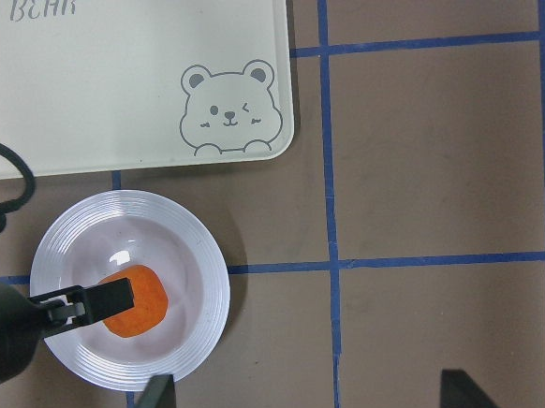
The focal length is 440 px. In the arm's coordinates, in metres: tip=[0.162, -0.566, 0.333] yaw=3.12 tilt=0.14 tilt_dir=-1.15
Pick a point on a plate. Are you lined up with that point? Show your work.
Plate: pixel (117, 229)
Going straight down, the gripper lands at: (302, 279)
Error right in the image ≈ -0.205 m
Error up in the image ≈ 0.063 m
Image right, in the arm's axes = (cos(yaw), sin(yaw)) = (cos(3.12), sin(3.12)) = (-1.000, 0.022)
Image up, in the arm's axes = (-sin(yaw), cos(yaw)) = (-0.022, -1.000)
Move = error right × image right + error up × image up = -0.205 × (-1.000, 0.022) + 0.063 × (-0.022, -1.000) = (0.204, -0.068) m
Target = tip + move = (0.162, -0.566) + (0.204, -0.068) = (0.366, -0.634) m
Length of the move = √(0.204² + (-0.068)²) = 0.215 m
Lined up (within 0.02 m)? 0.215 ≥ 0.02, so no
